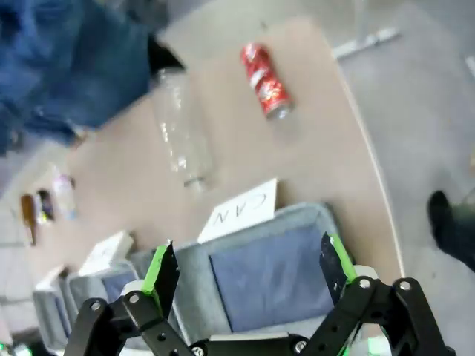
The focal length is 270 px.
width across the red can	4.8 cm
